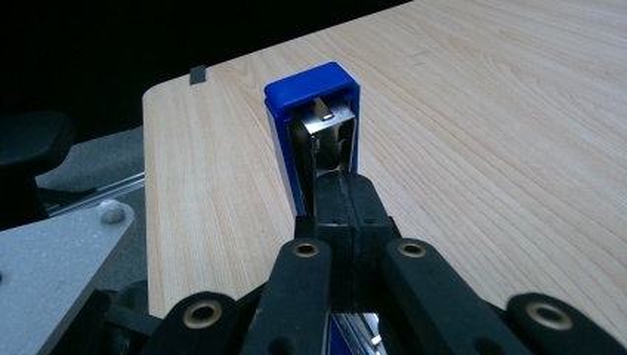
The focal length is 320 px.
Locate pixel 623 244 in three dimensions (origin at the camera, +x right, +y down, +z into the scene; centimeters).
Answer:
(17.1, 3.7, 17.6)

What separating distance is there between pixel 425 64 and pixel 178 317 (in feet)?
1.17

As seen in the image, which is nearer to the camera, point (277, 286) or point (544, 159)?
point (277, 286)

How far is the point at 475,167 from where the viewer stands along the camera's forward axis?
23.3cm

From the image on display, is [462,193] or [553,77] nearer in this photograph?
[462,193]

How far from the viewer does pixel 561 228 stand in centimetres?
18.8

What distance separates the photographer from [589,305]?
0.16 m

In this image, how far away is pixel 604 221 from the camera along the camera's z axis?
0.19 meters

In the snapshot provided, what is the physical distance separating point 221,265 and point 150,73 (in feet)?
3.83

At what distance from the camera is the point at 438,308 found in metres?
0.05

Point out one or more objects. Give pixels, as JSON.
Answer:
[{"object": "upright lid", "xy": [311, 96]}]

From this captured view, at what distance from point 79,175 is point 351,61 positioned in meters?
1.46

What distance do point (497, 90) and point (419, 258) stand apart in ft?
0.94

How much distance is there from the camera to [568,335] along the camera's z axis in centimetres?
5.1

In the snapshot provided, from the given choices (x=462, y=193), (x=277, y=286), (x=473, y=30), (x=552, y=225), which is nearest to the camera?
(x=277, y=286)

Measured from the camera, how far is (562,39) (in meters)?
0.34

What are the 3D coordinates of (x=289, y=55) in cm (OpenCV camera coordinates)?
(-3.1, -15.9, 41.9)

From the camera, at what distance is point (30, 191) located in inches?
12.09
